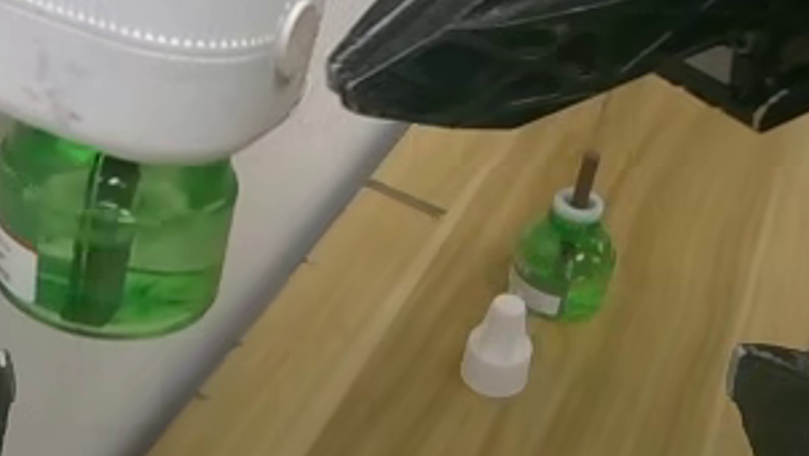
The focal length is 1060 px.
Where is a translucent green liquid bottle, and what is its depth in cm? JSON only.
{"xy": [108, 242], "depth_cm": 17.3}
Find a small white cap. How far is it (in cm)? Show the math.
Location: (499, 350)
Edges: (496, 296), (496, 395)
Size in pixels = 395 - 296 = 99 px
Physical size ≈ 4.2 cm
Depth = focal length × physical size / size in pixels = 1060 × 4.2 / 99 = 45.0 cm
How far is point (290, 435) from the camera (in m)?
0.416
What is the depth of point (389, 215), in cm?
51.3
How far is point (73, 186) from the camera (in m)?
0.168
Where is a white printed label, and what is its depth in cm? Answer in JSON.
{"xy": [12, 261], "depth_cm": 18.1}
